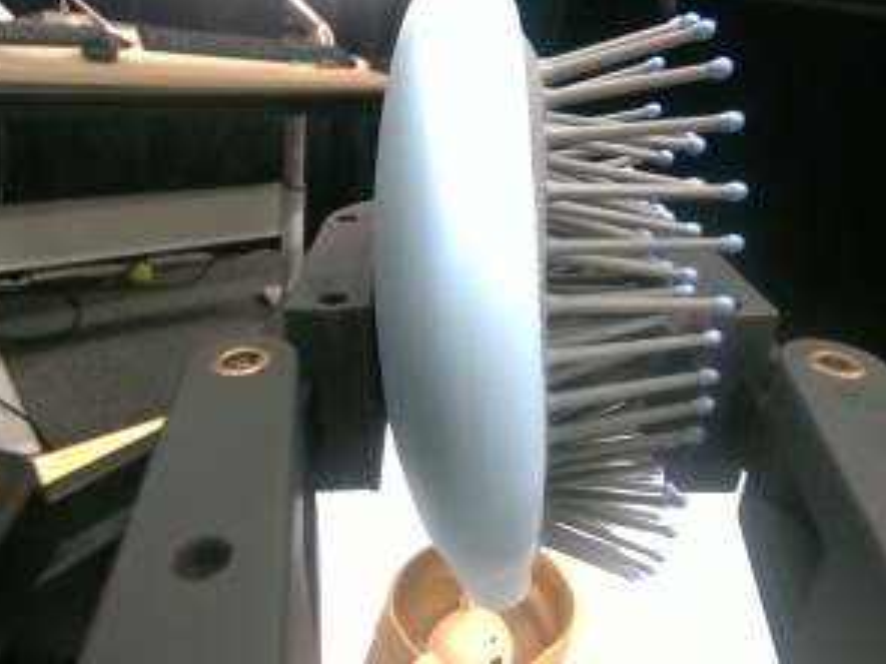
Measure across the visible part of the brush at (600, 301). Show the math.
Physical size: about 4.5 cm
Edge pixels: (376, 278), (723, 315)
Size in pixels = sqrt((723 - 376)^2 + (315 - 278)^2) = 349 px
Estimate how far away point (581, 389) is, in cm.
8.9
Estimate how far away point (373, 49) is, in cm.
180.7
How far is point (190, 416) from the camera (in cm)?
6.7
